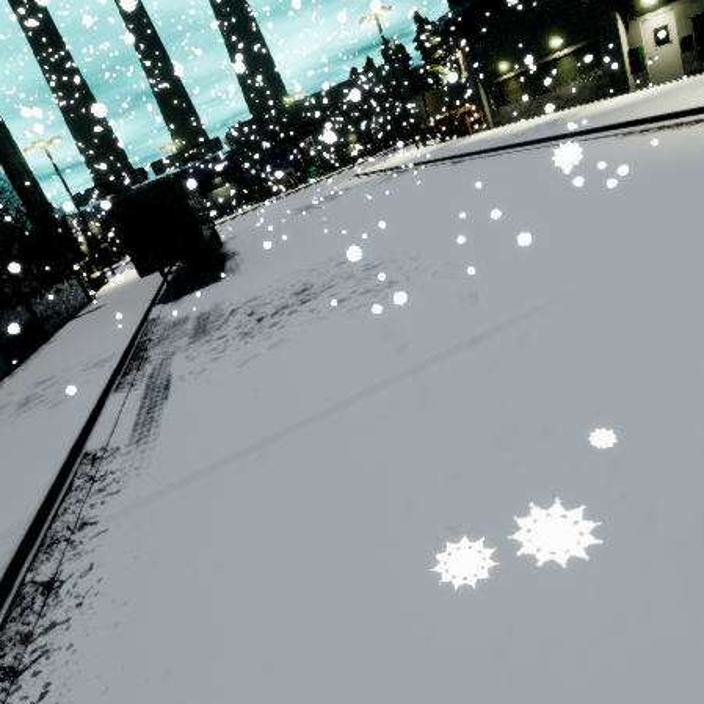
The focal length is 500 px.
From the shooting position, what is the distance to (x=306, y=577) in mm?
3748

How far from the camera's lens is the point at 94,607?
4.27 metres

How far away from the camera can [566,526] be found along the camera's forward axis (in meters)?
0.64

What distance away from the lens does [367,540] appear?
3.86 m

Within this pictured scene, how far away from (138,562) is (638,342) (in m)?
5.08

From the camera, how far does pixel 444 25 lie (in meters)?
28.8

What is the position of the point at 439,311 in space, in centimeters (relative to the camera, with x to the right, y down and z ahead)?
(127, -62, 746)

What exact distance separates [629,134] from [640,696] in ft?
51.0

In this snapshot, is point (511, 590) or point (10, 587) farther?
point (10, 587)

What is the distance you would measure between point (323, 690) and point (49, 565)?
11.4ft

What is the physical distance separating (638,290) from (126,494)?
6.34 meters

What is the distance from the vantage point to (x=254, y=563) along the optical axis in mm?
4055

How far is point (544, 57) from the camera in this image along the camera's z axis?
24954 mm

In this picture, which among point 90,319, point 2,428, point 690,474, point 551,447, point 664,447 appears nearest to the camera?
point 690,474

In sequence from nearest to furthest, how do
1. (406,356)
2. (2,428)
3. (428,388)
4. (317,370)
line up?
(428,388), (406,356), (317,370), (2,428)

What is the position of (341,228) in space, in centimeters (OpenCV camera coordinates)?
(-45, -470, 1860)

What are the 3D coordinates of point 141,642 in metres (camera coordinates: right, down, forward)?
(-1.55, 2.11, 3.73)

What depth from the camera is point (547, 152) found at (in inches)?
650

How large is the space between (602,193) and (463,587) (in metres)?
9.08

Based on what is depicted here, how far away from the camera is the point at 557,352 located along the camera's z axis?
5.27m

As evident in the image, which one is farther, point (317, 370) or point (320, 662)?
point (317, 370)

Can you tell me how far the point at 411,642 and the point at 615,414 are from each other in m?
2.37

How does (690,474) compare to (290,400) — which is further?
(290,400)
